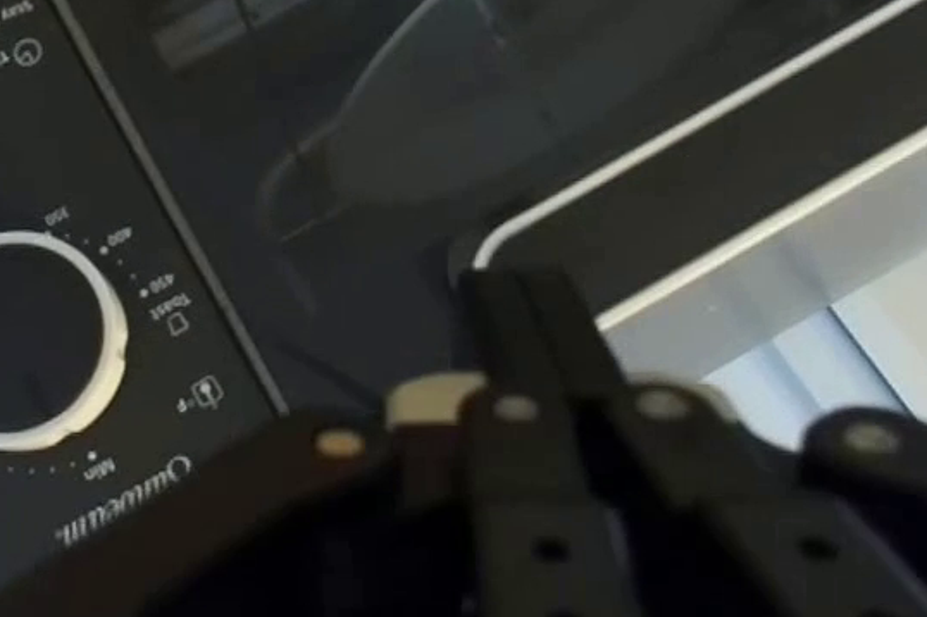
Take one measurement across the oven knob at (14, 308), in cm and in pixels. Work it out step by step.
Actual size ≈ 4.4 cm
Edges: (14, 231), (14, 450)
Size in pixels = 450 - 231 = 219 px
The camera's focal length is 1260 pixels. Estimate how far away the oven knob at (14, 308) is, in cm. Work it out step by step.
Distance = focal length × actual size / size in pixels = 1260 × 4.4 / 219 = 25.3 cm
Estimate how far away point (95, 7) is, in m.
0.278
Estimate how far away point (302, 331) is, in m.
0.251
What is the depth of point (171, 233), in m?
0.258
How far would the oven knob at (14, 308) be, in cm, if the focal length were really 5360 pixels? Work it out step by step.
Distance = focal length × actual size / size in pixels = 5360 × 4.4 / 219 = 107.7 cm
